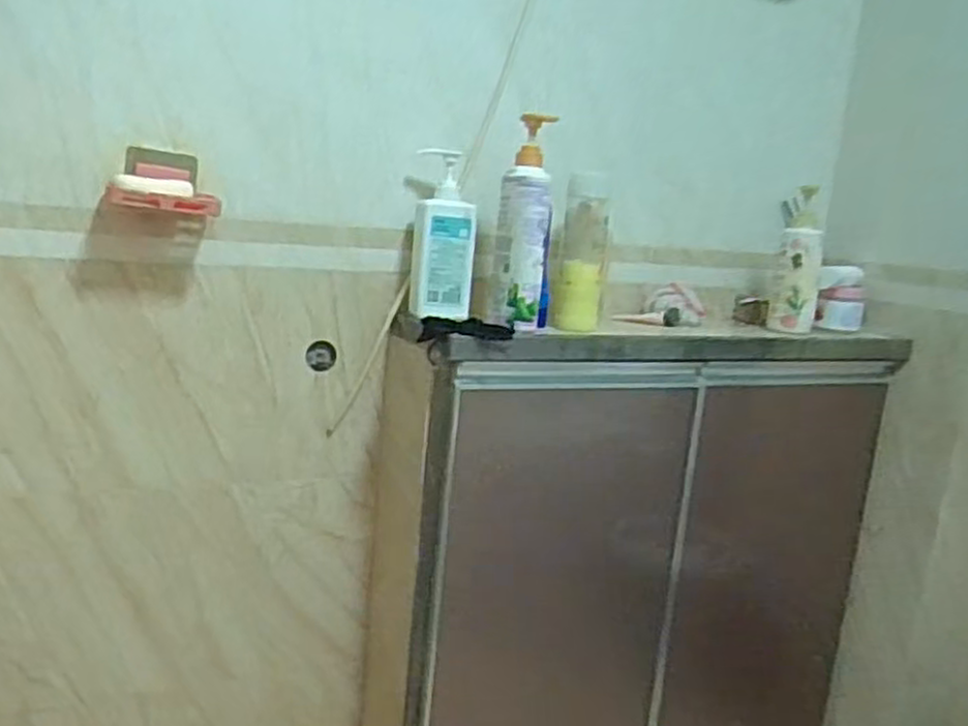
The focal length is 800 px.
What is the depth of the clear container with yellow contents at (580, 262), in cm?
106.3
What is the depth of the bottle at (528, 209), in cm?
101.8
